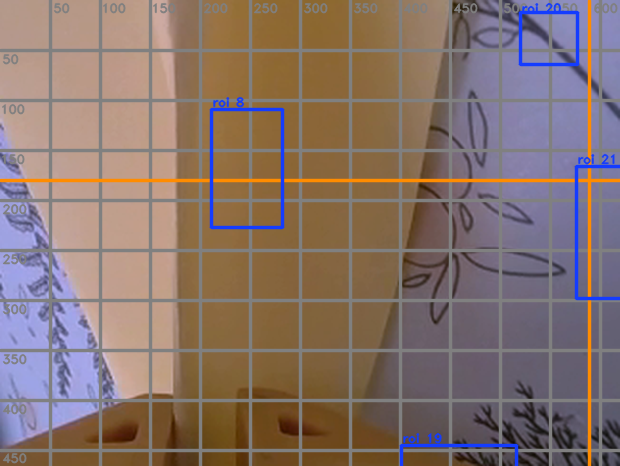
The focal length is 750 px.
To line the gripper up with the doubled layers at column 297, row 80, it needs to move 0.9 cm right.
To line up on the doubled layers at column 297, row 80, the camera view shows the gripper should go up.
